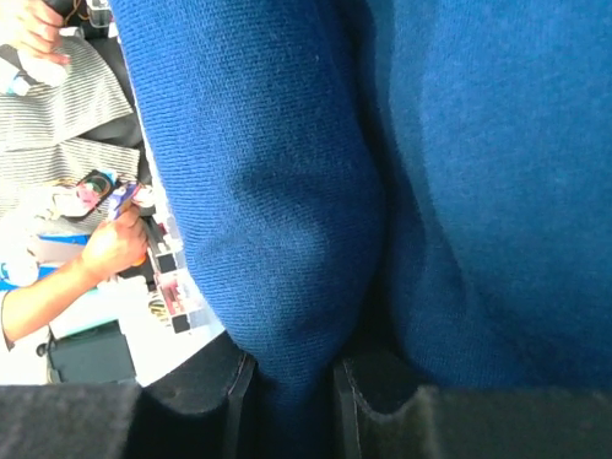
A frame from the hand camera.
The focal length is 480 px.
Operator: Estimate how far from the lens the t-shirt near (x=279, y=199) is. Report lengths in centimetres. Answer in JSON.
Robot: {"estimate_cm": 8.2}
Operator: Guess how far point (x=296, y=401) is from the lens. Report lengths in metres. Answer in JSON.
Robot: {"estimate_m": 0.090}
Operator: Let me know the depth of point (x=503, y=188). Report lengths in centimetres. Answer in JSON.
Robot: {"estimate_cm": 7.2}
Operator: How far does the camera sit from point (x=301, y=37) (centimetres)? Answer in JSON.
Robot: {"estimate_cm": 8.1}
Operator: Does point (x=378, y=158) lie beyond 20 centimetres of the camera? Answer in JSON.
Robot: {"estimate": false}
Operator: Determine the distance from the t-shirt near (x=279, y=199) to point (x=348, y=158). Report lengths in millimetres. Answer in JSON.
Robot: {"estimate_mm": 15}
